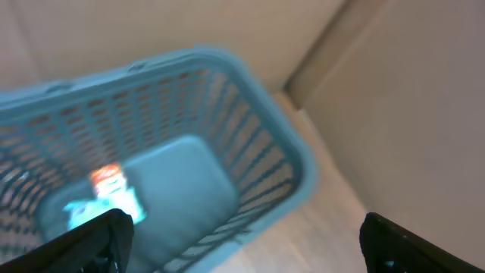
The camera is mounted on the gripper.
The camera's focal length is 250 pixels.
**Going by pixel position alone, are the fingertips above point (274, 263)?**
yes

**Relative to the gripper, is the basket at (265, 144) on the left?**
no

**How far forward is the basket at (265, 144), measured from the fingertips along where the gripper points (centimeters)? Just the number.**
31.2

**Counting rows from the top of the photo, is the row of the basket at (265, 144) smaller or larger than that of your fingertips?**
smaller

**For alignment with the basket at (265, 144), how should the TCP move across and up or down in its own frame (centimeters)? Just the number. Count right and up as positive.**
[3.9, -13.0]

